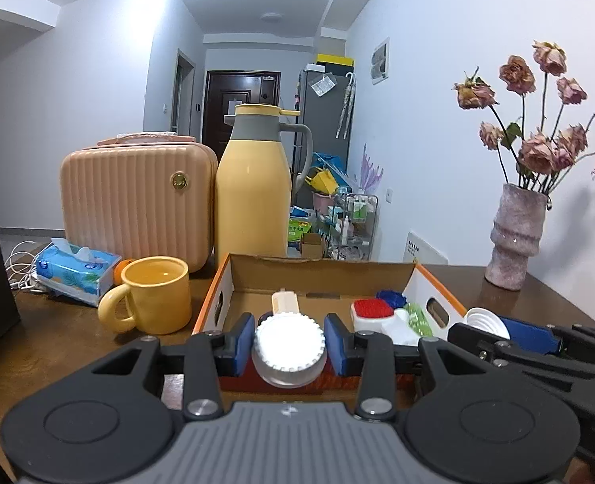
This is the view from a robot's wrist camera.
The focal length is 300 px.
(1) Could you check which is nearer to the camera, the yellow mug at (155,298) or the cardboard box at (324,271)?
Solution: the yellow mug
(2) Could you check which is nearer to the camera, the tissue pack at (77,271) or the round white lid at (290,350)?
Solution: the round white lid
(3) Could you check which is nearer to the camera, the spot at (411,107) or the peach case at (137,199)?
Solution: the peach case at (137,199)
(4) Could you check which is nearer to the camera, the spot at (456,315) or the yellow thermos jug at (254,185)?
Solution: the spot at (456,315)
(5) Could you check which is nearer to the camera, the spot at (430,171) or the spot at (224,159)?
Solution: the spot at (224,159)
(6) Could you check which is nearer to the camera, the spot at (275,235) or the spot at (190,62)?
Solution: the spot at (275,235)
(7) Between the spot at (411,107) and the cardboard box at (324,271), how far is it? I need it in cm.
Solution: around 152.1 cm
